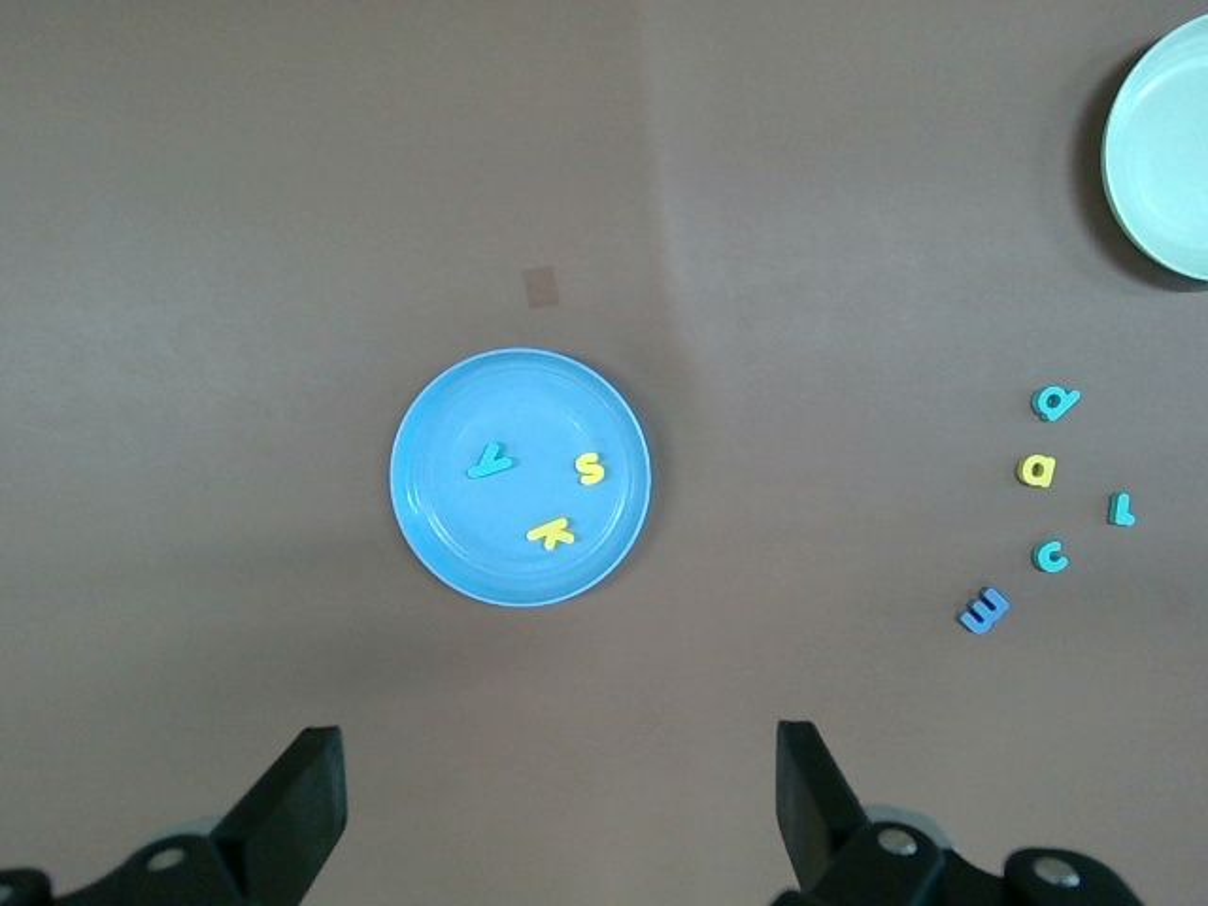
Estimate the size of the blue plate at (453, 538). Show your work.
True span ≈ 20.0 cm
Opposite edges: (389, 477), (652, 477)
Apparent span = 652 - 389 = 263 px
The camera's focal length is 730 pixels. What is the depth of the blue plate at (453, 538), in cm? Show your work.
Distance = focal length × true span / apparent span = 730 × 20.0 / 263 = 55.5 cm
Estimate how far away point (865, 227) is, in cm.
56.4
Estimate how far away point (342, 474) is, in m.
0.577
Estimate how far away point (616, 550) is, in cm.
56.9
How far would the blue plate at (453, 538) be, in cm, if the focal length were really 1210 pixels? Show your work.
Distance = focal length × true span / apparent span = 1210 × 20.0 / 263 = 92.0 cm
